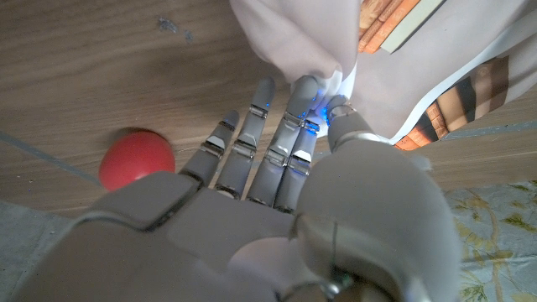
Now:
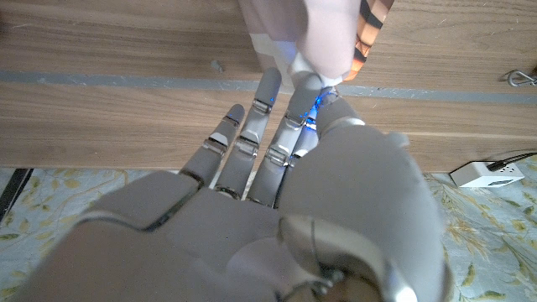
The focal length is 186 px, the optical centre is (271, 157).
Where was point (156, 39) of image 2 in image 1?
hidden
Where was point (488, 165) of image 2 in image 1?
out of view
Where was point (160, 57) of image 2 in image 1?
hidden
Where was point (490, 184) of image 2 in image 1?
out of view
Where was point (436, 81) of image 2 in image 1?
out of view
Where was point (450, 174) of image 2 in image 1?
out of view
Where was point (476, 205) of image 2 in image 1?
out of view
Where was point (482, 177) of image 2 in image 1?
out of view
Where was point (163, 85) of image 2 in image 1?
hidden
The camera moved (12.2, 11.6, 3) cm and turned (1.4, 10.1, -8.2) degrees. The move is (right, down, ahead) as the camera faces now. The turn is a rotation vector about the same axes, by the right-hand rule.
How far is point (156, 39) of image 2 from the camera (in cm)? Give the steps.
Match in image 1: hidden, so can't triangulate
Depth ≈ 23.5 cm
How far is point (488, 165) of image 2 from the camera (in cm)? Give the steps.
Match in image 1: out of view, so can't triangulate
Depth ≈ 51.2 cm
